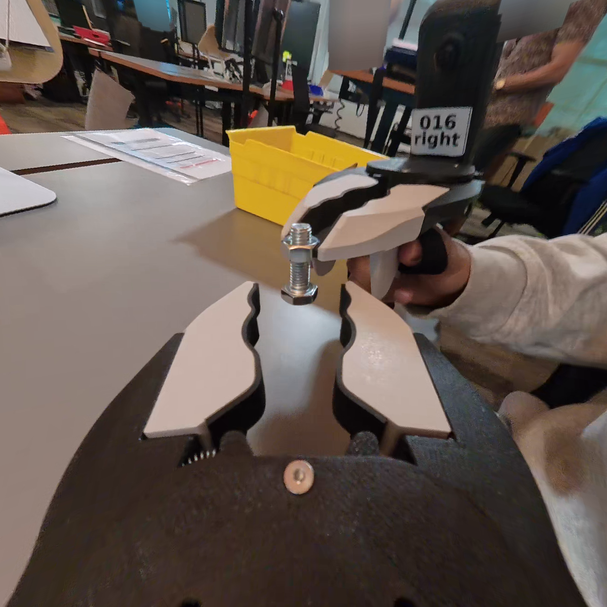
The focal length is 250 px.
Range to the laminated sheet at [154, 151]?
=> 52.9 centimeters.
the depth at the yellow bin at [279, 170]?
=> 33.8 centimeters.
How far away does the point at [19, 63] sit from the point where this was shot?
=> 24.5 centimeters.
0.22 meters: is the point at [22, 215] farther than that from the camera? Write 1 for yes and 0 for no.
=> 1
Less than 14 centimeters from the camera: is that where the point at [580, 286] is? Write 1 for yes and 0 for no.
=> 0
